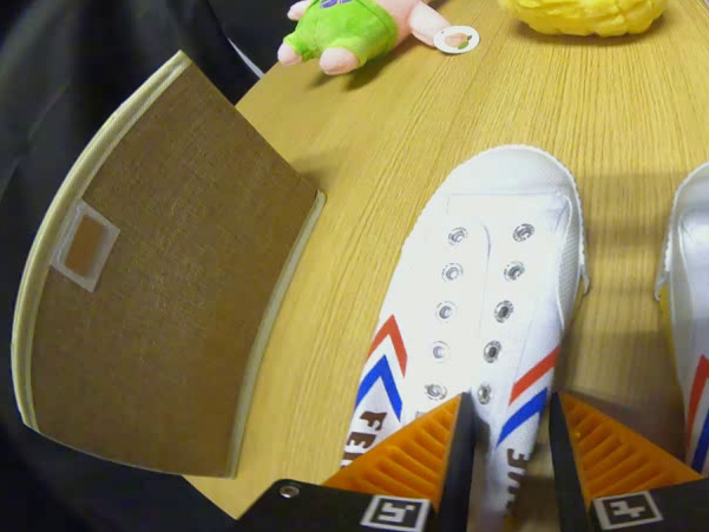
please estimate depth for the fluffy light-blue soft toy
This image doesn't seem to have a fluffy light-blue soft toy in it.
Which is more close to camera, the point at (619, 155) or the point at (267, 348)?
The point at (619, 155)
